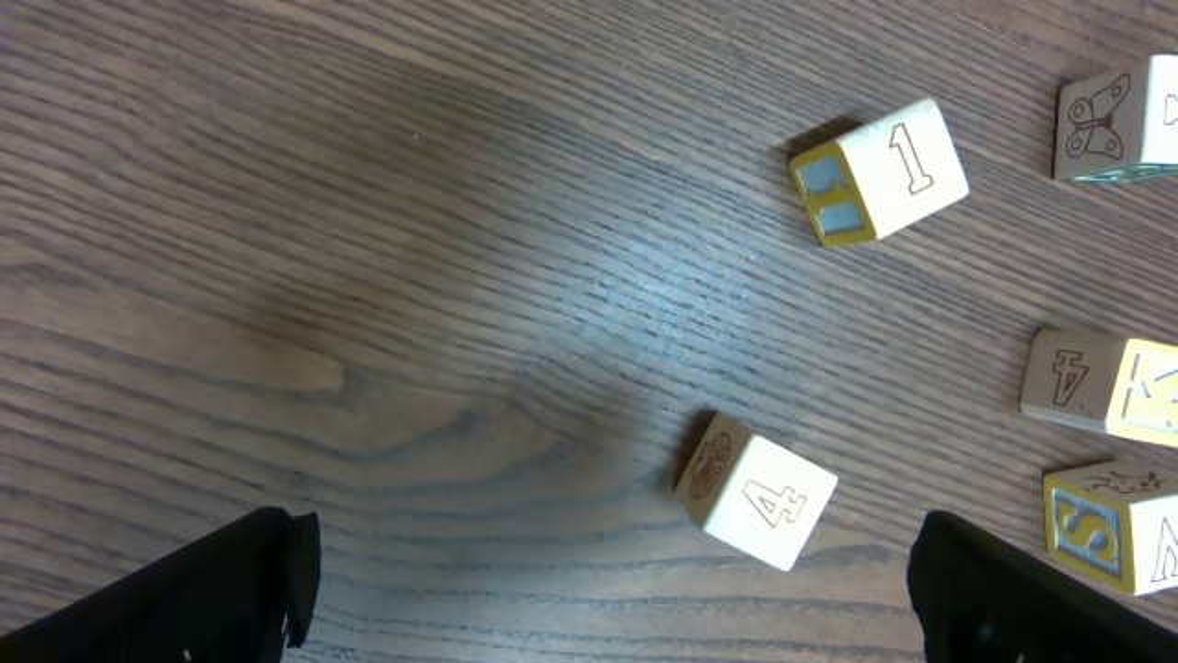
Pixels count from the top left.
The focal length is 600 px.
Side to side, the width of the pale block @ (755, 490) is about 3.9cm.
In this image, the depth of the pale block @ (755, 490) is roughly 16.2cm.
